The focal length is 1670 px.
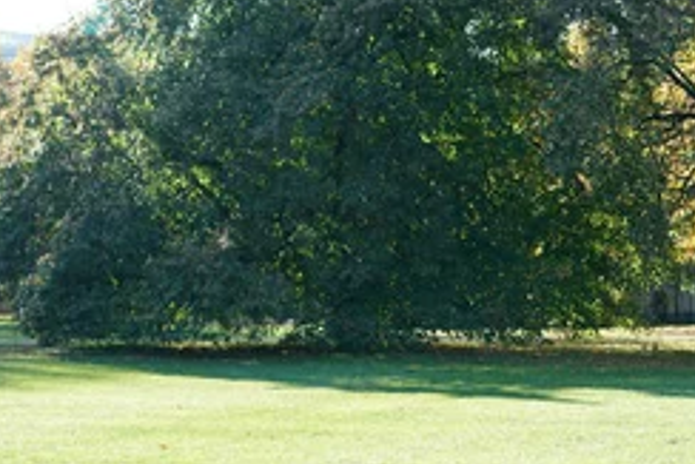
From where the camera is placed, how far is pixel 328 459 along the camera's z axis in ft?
44.5

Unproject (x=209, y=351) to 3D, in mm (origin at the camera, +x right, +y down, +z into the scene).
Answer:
(-2810, 2425, 34045)

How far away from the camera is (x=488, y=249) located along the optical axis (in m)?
33.4

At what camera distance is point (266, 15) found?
3277 cm

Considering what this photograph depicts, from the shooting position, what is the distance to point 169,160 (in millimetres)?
33488

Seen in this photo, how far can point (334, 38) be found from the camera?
105ft

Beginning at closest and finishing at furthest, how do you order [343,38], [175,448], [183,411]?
[175,448] < [183,411] < [343,38]

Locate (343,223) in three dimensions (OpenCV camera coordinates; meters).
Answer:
(-0.09, -0.17, 33.20)

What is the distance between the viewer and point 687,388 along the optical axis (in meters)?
22.9

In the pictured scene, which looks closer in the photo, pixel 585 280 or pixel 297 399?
pixel 297 399

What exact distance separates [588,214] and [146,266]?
912cm

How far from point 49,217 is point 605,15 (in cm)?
1231

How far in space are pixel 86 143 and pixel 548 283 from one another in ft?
32.1

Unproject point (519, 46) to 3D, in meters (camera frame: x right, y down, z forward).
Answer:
(3.47, -3.73, 33.54)

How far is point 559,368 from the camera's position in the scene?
27740mm

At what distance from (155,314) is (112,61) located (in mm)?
5394

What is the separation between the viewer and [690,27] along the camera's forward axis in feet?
101

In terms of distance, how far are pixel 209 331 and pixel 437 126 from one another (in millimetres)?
6709

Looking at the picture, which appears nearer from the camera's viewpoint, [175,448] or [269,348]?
[175,448]

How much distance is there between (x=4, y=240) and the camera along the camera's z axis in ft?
116

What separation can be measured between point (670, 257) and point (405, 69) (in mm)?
6338

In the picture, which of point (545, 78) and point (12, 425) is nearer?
point (12, 425)

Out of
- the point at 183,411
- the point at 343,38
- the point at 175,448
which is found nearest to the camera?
the point at 175,448
